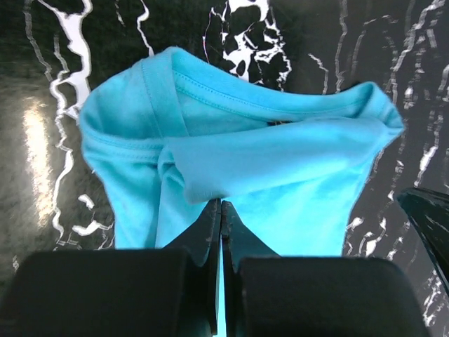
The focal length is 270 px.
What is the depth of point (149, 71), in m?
0.149
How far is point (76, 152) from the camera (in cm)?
16.5
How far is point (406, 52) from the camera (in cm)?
22.5
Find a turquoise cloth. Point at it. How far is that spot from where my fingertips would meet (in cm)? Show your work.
Where the fingertips would meet: pixel (222, 206), depth ≈ 14.9 cm
Turquoise cloth: pixel (158, 137), depth ≈ 17.1 cm
Ahead = object depth − fingertip depth = 17.1 − 14.9 = 2.2 cm
Right of the fingertips ≈ -4.0 cm
Down from the fingertips ≈ -4.0 cm
Distance = √(ahead² + right² + down²) = √(2.2² + (-4.0)² + (-4.0)²) = 6.1 cm
